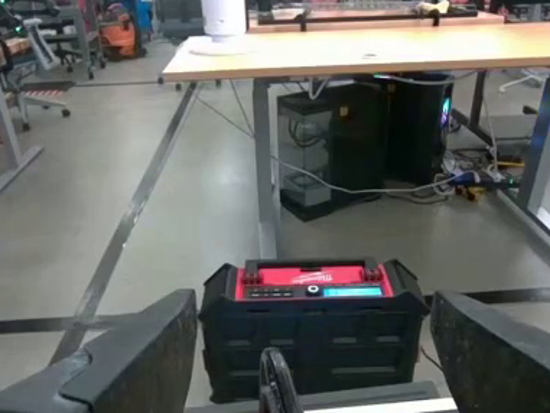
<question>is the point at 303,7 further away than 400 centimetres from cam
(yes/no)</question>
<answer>no</answer>
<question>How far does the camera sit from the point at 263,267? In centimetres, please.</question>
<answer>119.1 centimetres</answer>
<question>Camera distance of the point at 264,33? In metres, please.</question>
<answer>2.017 metres</answer>
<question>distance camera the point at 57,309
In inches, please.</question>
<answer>65.2 inches</answer>
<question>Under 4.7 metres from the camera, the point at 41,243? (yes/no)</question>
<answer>yes</answer>
